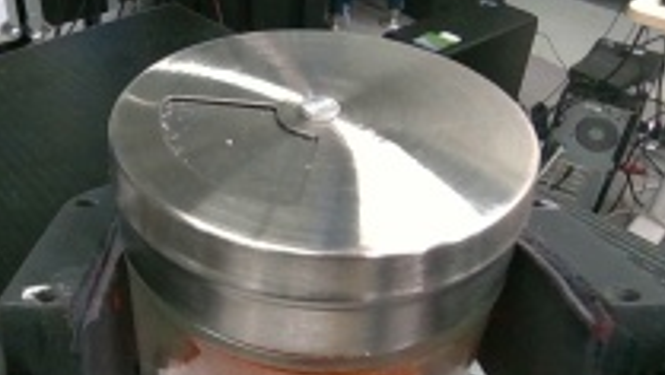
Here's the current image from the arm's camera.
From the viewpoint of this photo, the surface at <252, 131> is 0.071 metres away.
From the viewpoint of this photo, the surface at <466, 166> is 0.070 metres away.
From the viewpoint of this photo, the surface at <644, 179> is 1.825 metres away.
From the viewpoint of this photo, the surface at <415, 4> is 2.441 metres away.
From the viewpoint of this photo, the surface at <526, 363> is 0.082 metres away.
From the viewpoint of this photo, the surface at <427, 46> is 1.591 metres away.
